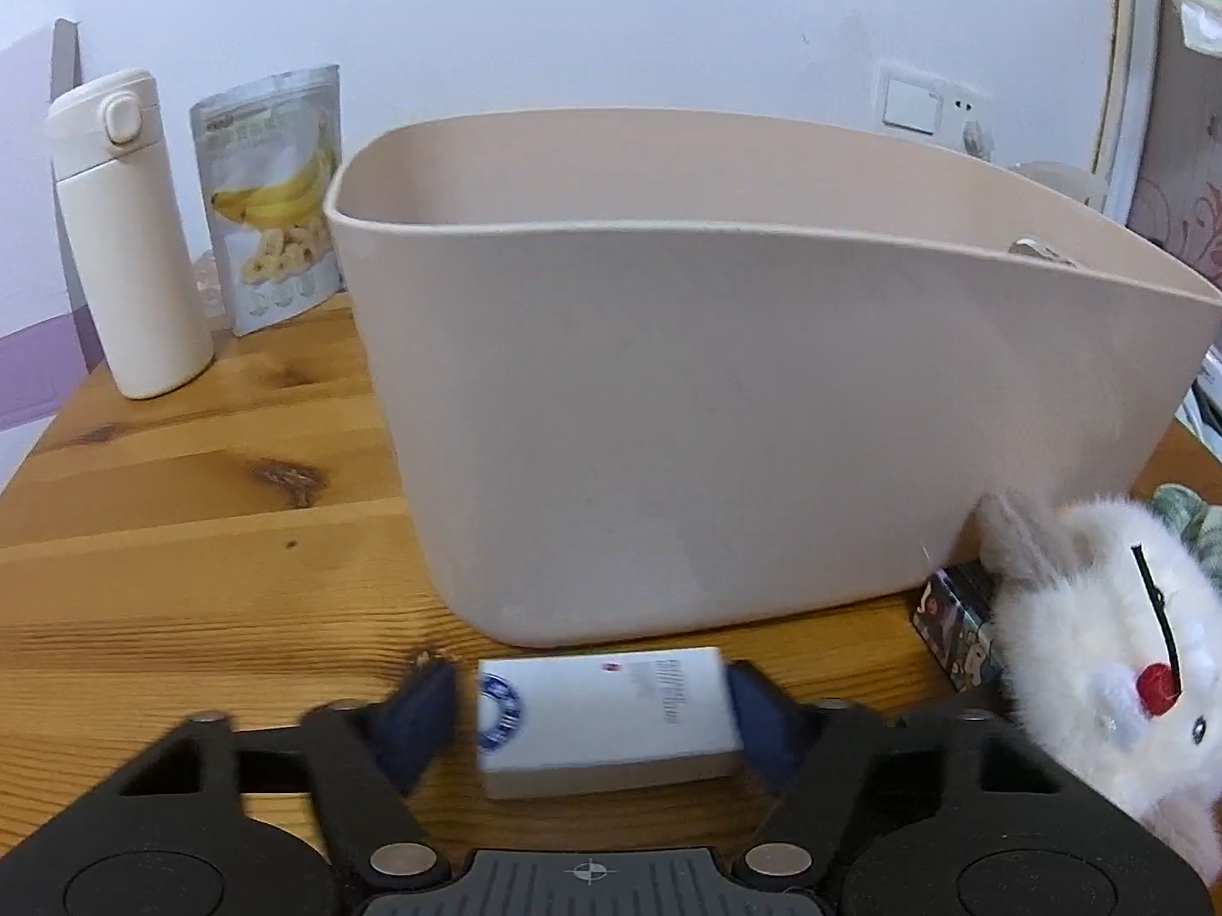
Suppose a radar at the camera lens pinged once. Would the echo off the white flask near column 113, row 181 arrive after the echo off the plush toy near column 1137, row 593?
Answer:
yes
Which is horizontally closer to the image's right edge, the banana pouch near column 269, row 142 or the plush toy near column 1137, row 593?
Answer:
the plush toy
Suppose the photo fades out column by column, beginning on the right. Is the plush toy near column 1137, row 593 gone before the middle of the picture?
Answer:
yes
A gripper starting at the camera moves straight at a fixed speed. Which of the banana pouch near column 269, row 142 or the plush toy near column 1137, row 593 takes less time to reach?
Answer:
the plush toy
